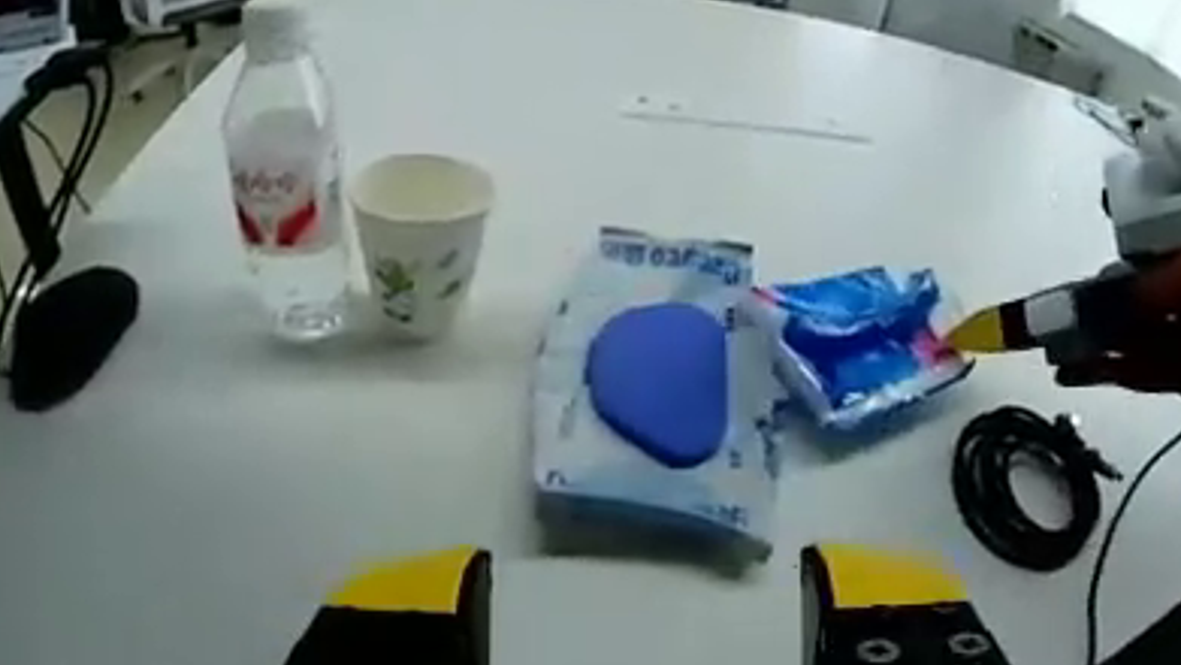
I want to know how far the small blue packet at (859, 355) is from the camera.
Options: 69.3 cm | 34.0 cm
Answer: 34.0 cm
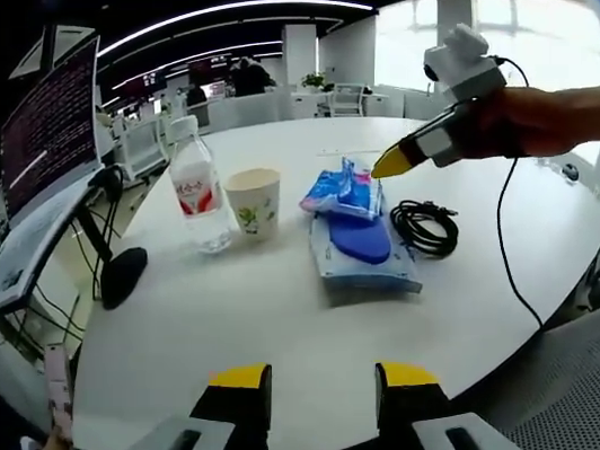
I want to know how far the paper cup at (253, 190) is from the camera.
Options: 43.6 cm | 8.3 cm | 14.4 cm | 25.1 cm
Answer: 25.1 cm
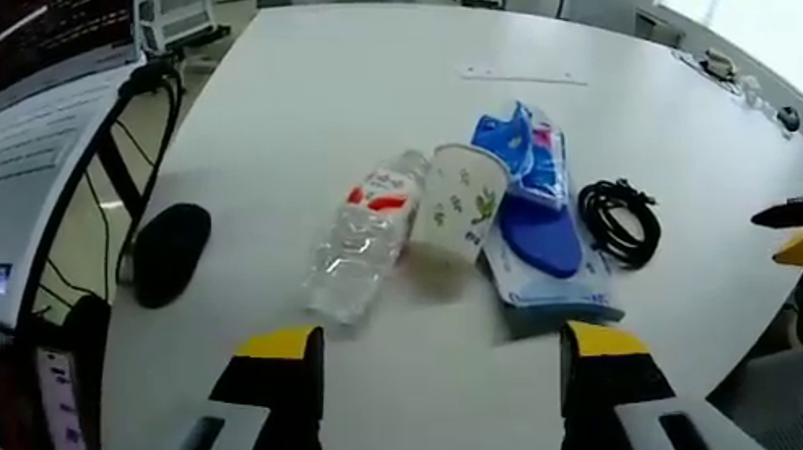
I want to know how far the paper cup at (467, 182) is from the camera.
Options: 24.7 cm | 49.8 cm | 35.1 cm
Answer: 24.7 cm
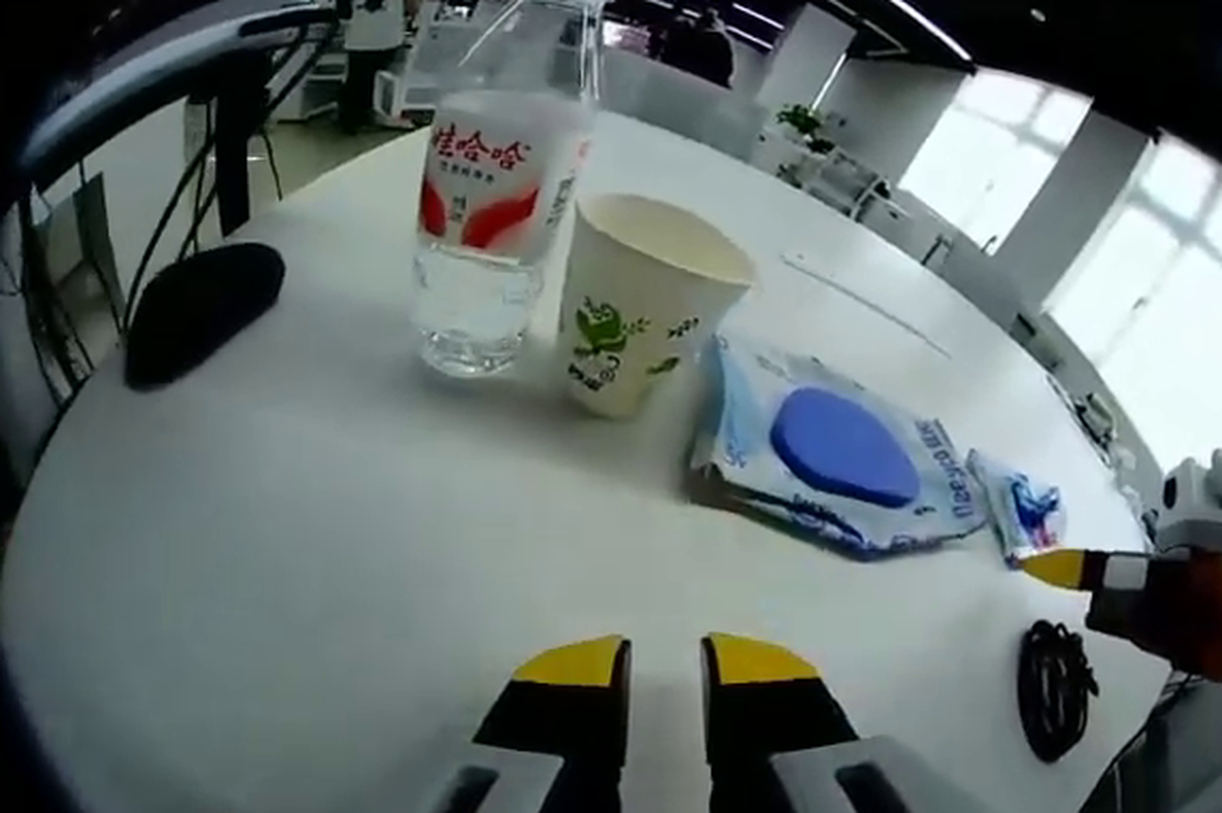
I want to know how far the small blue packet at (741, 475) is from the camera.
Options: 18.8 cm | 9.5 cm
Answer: 18.8 cm
